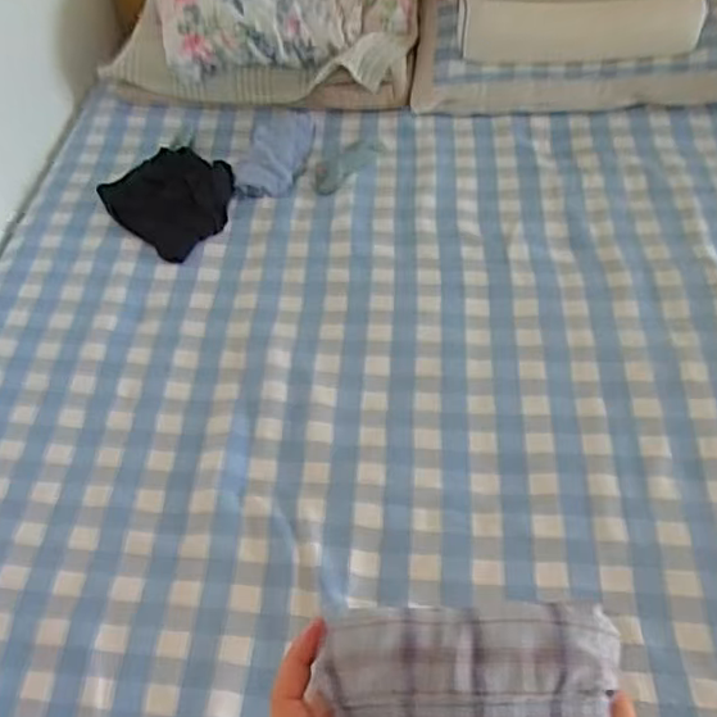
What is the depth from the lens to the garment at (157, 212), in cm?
143.5
